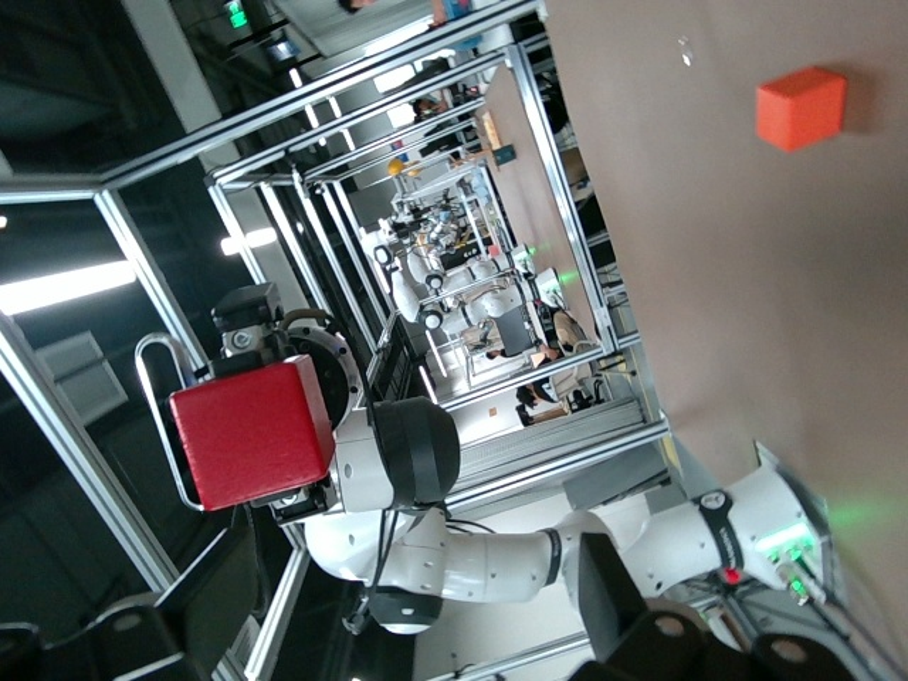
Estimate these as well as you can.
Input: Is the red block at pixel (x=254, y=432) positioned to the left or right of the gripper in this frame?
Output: Left
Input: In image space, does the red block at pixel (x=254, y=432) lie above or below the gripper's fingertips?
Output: Above
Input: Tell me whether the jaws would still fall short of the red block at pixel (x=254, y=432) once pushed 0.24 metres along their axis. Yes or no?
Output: No
